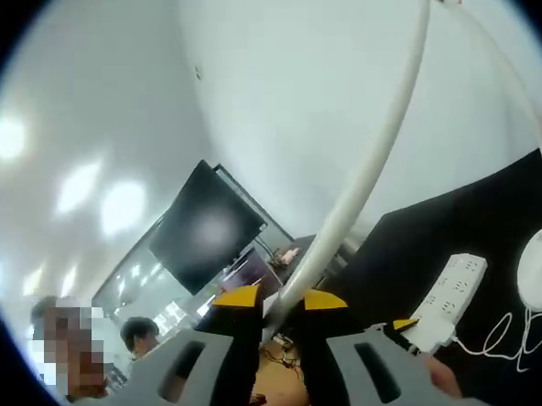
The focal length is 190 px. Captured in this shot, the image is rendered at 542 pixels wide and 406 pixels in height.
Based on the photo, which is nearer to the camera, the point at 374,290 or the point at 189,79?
the point at 374,290

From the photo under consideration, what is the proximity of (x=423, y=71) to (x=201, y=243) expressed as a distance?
967 millimetres

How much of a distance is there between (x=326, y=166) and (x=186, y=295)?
100.53 inches

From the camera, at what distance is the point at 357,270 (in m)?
0.64

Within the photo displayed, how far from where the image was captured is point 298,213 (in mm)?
1728

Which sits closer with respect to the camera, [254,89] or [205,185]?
[205,185]

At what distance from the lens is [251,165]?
179.8 centimetres

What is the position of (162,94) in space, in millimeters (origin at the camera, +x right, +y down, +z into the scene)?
(-911, -887, 1231)

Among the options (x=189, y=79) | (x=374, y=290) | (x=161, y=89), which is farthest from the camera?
(x=189, y=79)

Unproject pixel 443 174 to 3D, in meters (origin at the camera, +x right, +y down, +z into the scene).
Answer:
(0.536, -0.087, 0.418)

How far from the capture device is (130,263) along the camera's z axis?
239.2 centimetres

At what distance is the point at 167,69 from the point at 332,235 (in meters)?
1.66

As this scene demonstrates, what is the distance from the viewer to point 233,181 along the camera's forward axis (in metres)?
2.73

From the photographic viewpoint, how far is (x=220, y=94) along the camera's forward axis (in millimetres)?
1188

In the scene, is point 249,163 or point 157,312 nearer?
point 249,163

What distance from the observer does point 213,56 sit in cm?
87.3

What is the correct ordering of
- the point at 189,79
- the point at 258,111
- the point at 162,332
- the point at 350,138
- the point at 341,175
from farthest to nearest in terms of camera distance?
the point at 162,332 → the point at 189,79 → the point at 258,111 → the point at 341,175 → the point at 350,138

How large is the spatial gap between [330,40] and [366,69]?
0.14m

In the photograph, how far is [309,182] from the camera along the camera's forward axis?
1176 millimetres

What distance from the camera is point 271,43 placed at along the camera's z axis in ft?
1.84

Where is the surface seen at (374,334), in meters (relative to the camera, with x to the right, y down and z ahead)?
(0.040, 0.052, 0.054)

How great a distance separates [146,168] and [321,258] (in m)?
2.13

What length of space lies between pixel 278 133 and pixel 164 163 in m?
1.50
